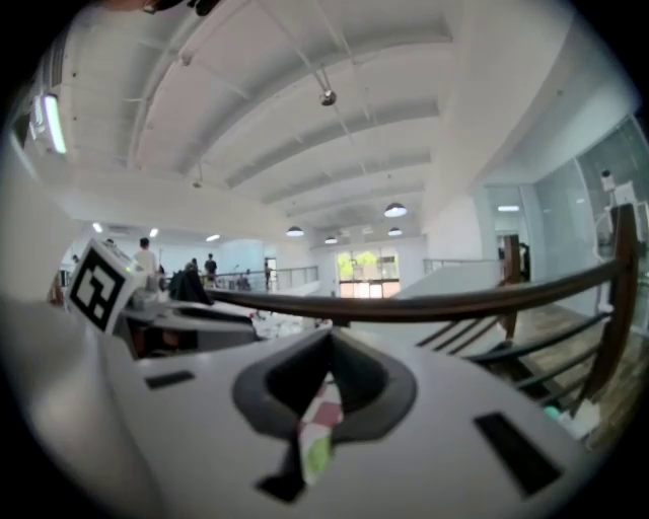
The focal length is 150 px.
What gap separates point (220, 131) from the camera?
196.1 cm

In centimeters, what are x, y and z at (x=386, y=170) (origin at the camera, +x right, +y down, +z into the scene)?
(159.9, -231.4, 368.5)

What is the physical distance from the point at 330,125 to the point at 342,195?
2.907 metres

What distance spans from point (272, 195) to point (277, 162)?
2064mm

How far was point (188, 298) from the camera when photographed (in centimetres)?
54.5

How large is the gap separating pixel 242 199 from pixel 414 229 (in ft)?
21.189

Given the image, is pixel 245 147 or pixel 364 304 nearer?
pixel 364 304

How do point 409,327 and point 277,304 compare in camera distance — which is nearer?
point 277,304

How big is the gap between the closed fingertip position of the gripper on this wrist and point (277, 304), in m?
0.530

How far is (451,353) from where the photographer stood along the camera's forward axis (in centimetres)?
135.0

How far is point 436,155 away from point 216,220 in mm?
6077

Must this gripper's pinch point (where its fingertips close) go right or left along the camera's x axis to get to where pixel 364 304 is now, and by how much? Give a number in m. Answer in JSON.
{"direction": "right", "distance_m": 0.119}

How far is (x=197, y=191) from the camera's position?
330.8 centimetres

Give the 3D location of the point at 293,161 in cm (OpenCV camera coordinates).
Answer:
(-86.6, -239.2, 346.7)

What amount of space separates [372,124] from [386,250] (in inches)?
175.51

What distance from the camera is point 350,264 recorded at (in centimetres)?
614.8

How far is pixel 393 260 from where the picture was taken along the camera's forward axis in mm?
5756

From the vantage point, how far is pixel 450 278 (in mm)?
1550

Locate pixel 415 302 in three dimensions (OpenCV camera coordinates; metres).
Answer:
(0.246, 0.131, 0.388)

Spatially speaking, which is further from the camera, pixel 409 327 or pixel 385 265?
pixel 385 265

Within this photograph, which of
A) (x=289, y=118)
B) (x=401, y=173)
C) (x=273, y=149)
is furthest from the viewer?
(x=401, y=173)

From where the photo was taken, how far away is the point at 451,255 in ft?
11.164

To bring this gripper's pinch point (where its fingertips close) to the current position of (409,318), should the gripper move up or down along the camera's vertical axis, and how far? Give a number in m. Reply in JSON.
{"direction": "down", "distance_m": 0.127}

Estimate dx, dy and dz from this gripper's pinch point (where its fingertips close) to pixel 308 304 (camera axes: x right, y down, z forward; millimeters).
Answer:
(-60, 118, 415)

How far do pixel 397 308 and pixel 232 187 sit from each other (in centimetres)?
514.9

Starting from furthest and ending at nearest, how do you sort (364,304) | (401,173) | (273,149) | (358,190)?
(358,190), (401,173), (273,149), (364,304)

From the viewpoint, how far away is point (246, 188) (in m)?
4.333
